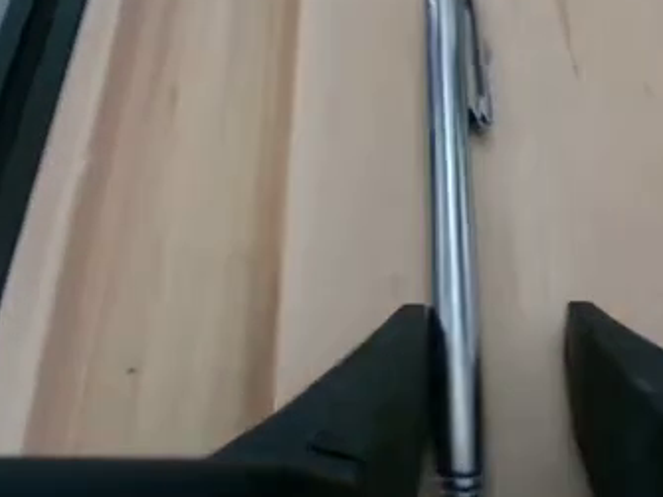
Question: Tell me the distance between the camera and the point at <99, 38>. Round it.
Answer: about 13 centimeters

Question: At which pixel can you see the slim chrome rod, and how far away, in centimetres?
Answer: <450, 179>, 10 centimeters

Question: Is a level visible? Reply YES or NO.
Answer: NO

Question: What depth does the camera see the point at <406, 343> at? Round it.
Answer: about 9 centimeters

